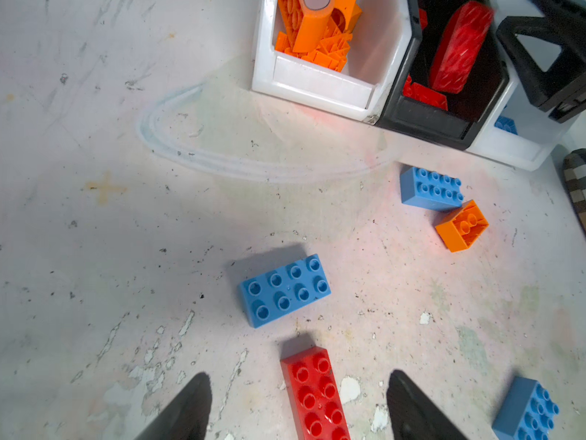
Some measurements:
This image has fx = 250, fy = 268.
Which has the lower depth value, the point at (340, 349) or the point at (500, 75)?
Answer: The point at (340, 349).
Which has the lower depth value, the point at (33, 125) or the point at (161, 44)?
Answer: The point at (33, 125).
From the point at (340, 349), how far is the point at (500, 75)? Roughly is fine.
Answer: ~289 mm.
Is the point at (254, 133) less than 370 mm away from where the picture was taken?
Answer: Yes.
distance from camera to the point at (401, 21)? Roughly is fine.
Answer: ~211 mm.
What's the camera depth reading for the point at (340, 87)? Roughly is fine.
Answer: ~221 mm.
